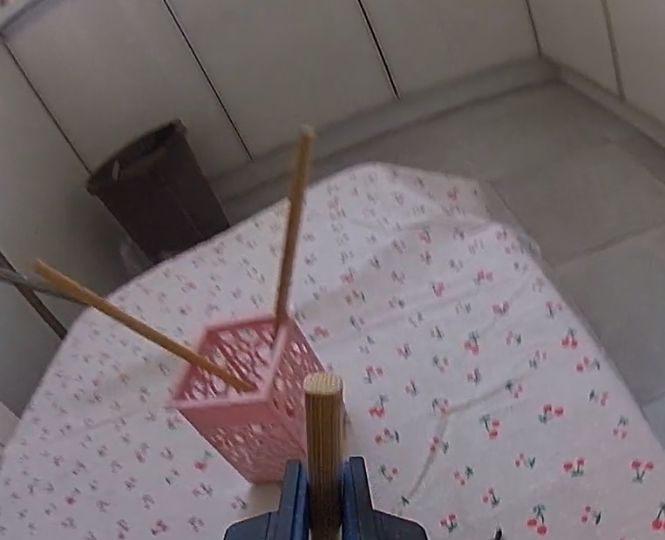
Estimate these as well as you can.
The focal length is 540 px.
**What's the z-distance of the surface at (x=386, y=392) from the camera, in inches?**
15.6 inches

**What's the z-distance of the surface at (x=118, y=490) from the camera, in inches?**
16.5 inches

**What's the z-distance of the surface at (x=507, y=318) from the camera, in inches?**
16.0 inches

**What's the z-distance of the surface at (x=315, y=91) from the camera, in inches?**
50.8 inches

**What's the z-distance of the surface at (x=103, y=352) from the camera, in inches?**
23.6 inches

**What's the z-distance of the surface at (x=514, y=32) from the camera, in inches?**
48.8 inches

